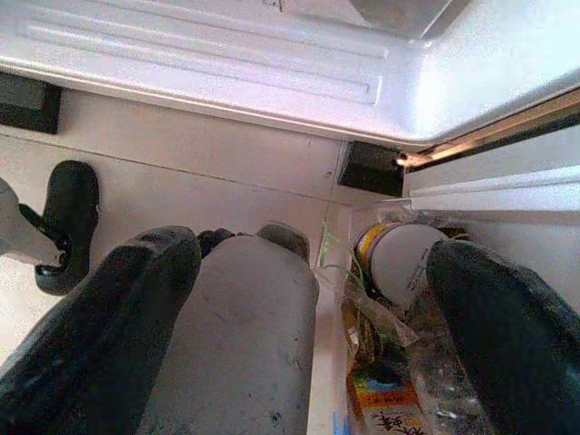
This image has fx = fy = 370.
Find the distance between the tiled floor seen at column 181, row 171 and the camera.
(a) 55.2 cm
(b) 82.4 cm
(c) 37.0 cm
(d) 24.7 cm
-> a
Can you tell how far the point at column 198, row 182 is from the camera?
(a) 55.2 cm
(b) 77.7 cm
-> a
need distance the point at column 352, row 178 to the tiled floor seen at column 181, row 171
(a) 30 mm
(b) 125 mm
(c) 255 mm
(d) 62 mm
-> c
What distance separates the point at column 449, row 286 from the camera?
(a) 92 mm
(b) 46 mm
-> a
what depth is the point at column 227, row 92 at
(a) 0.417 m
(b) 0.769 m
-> a
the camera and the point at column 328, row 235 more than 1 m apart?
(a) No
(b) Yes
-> a
